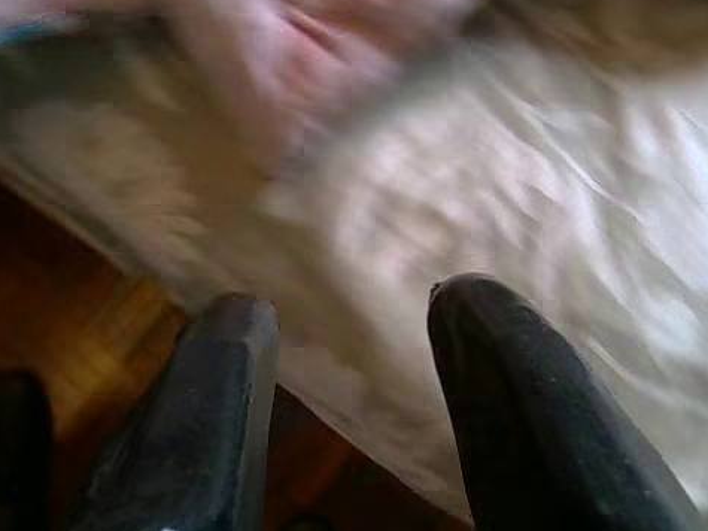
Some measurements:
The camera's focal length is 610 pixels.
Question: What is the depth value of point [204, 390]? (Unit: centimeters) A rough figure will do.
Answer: roughly 7 cm

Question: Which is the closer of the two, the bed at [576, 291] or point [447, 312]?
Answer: point [447, 312]

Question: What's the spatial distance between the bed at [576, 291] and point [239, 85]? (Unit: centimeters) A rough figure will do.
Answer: roughly 16 cm

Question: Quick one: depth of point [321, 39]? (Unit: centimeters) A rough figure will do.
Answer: roughly 22 cm

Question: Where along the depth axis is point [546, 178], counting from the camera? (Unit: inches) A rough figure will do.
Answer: roughly 10 in

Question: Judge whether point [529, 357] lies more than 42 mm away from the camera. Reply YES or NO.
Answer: YES

